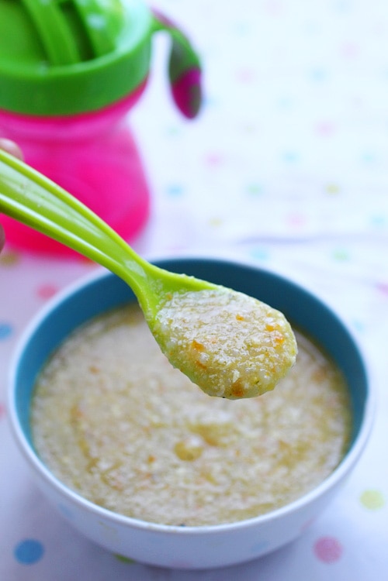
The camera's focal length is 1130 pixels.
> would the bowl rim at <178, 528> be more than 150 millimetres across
No
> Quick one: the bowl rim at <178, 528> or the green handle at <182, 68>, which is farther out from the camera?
green handle
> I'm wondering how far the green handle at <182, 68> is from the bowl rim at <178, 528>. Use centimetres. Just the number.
22.8
